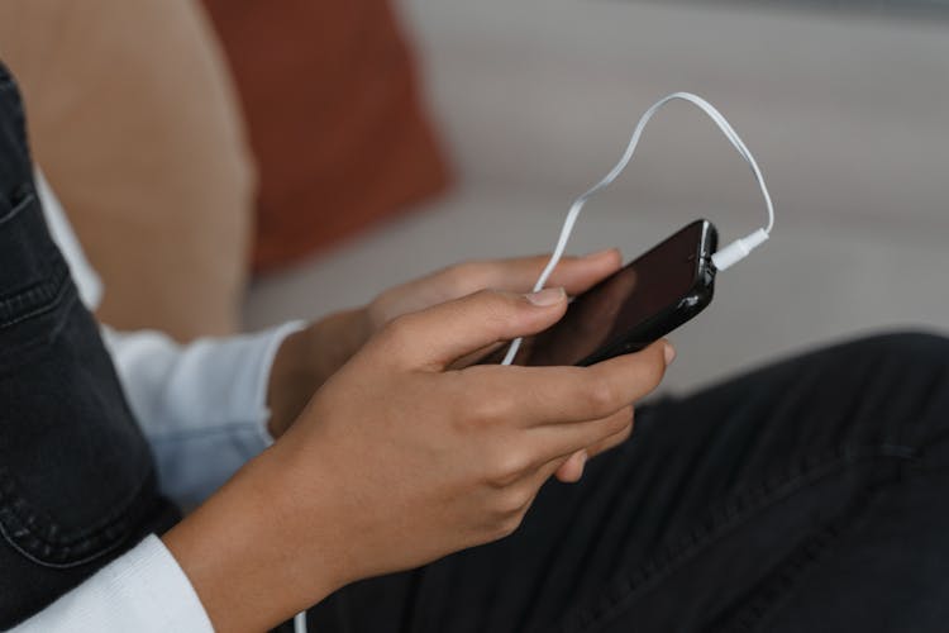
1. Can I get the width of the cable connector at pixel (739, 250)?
0.8 cm.
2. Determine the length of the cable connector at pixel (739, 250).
2.4 cm.
